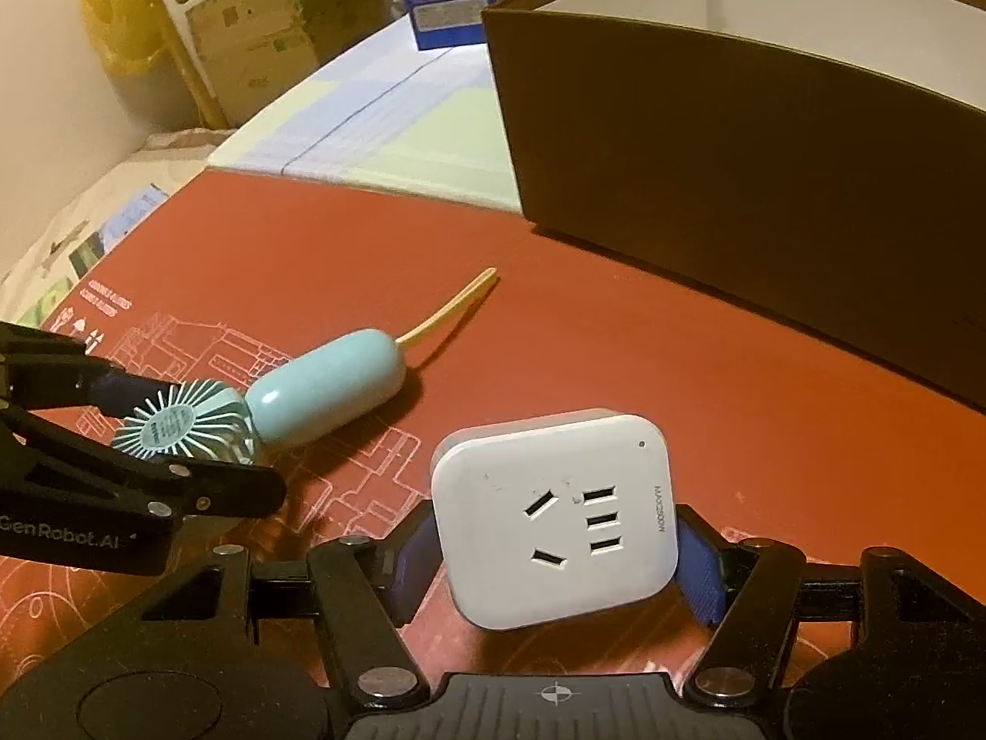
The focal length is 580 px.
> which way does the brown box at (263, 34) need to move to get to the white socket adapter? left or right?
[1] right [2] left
1
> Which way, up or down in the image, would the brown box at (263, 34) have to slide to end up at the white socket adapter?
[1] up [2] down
2
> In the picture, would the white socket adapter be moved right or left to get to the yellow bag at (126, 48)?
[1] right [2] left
2
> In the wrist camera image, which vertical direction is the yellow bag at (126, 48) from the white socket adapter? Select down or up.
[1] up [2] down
1
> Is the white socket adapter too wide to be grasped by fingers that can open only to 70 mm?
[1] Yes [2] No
2
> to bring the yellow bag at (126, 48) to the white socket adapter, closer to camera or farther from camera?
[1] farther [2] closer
2
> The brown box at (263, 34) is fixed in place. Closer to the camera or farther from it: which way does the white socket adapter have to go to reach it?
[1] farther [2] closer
1
